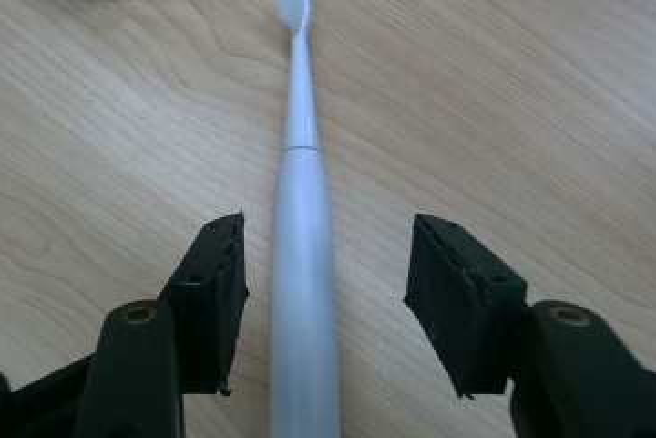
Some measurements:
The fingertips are 6 cm off the tabletop.
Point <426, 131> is 0 cm above the tabletop.
